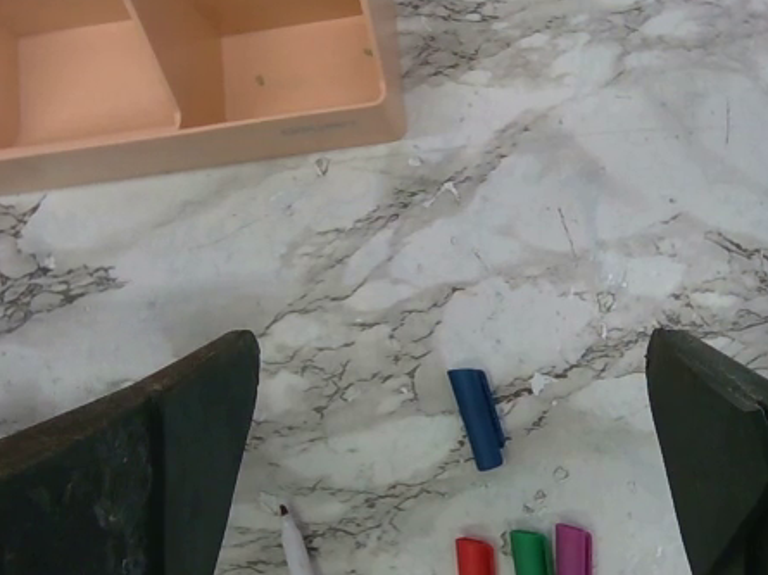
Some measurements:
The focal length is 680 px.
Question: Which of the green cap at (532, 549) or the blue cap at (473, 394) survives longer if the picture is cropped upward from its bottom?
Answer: The blue cap

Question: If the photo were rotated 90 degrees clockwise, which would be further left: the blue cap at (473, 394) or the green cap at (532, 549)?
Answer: The green cap

